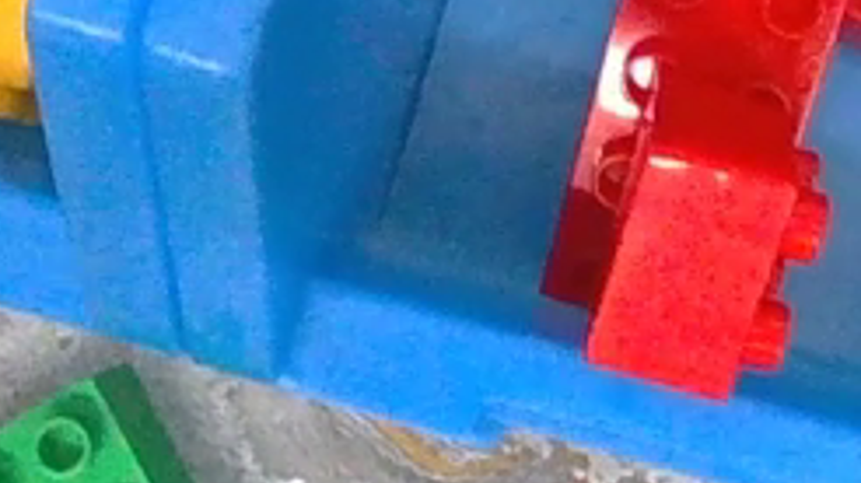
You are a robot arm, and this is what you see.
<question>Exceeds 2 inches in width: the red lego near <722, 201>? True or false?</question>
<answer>false</answer>
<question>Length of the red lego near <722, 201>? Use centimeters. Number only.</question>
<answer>4.1</answer>
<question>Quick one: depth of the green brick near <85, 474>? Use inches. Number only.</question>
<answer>8.5</answer>
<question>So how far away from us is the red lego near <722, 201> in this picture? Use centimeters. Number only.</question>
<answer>16.9</answer>
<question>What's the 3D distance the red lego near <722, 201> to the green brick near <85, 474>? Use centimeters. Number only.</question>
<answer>11.5</answer>
